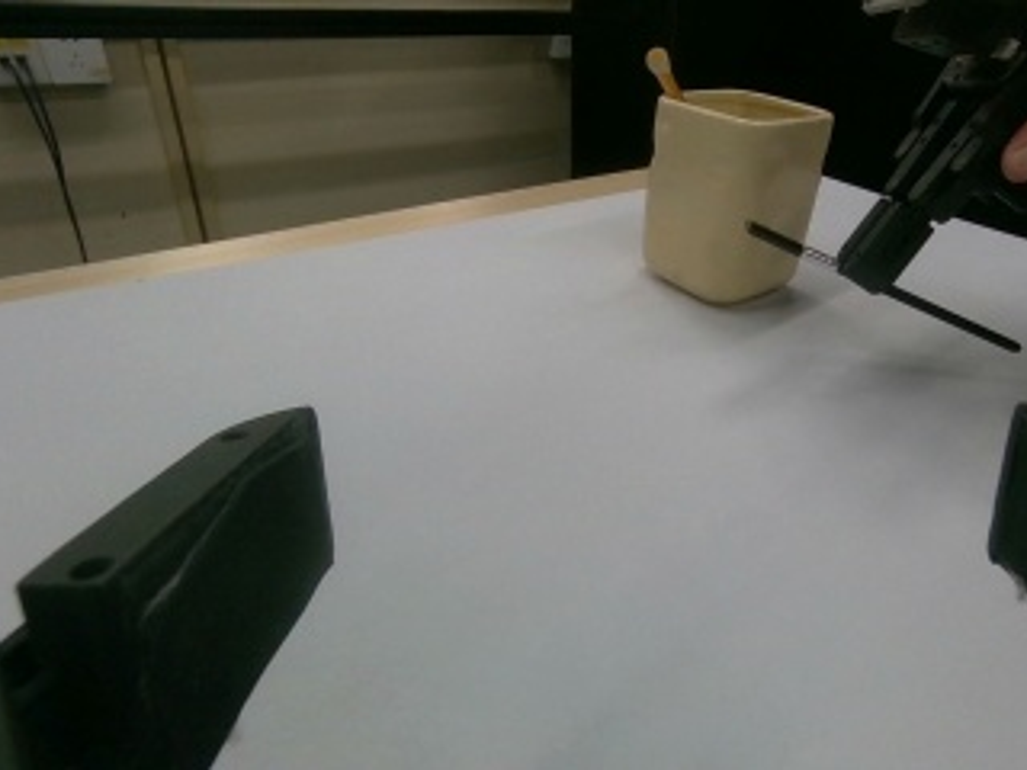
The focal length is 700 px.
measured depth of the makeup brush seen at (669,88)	15.7 inches.
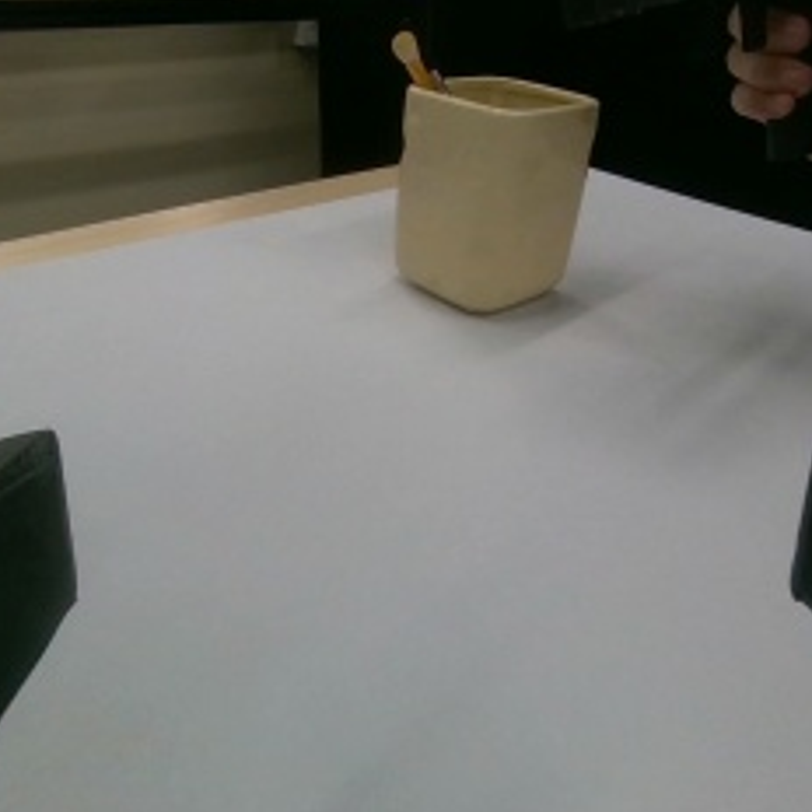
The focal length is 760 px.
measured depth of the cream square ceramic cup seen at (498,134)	14.4 inches.
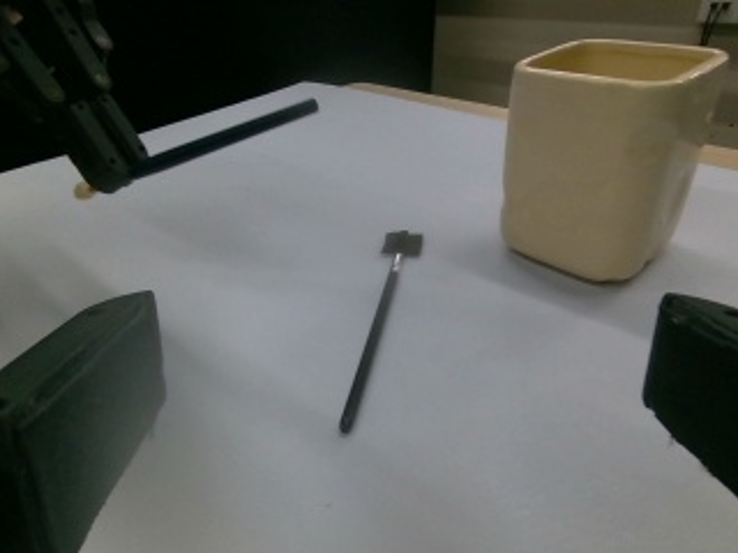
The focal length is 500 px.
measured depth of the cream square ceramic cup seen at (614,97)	8.6 inches.
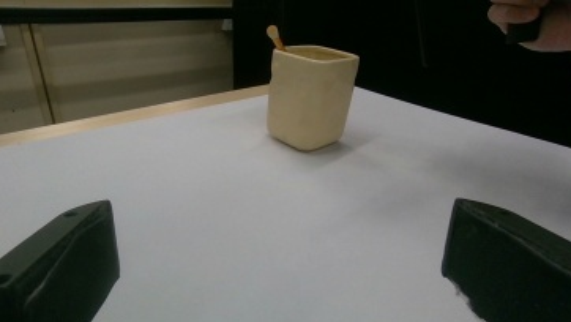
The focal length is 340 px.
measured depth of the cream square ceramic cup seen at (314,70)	14.4 inches.
